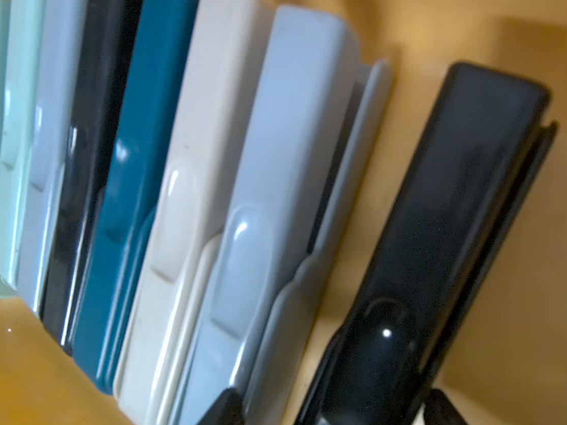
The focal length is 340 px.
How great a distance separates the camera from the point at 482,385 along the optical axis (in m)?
0.094

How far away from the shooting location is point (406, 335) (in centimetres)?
7.3

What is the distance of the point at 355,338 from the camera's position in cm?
7.9

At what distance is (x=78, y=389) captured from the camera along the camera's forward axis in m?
0.210

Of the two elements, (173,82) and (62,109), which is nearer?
(173,82)

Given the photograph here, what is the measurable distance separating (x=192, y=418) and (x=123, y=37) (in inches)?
4.67

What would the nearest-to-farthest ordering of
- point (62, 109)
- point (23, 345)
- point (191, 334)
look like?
1. point (191, 334)
2. point (62, 109)
3. point (23, 345)

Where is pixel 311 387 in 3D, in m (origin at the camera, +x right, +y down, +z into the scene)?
(0.008, 0.044, 0.091)

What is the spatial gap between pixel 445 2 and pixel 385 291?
74 millimetres

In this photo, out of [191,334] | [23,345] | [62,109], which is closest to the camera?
[191,334]

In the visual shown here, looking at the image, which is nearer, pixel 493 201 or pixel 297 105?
pixel 493 201

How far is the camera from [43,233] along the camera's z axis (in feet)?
0.529

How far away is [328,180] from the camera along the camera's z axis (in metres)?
0.098

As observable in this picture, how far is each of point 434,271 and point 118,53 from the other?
122 mm

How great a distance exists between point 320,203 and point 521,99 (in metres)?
0.055

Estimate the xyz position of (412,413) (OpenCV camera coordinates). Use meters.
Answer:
(0.032, 0.047, 0.080)

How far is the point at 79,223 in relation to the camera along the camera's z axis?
0.144 metres

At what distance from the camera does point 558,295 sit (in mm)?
83

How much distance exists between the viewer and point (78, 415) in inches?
7.95

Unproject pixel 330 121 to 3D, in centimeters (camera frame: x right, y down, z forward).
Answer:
(1.3, -2.1, 8.5)

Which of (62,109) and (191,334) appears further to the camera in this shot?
(62,109)

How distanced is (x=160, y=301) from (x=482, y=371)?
10.2cm

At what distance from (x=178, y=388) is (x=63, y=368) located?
141 millimetres
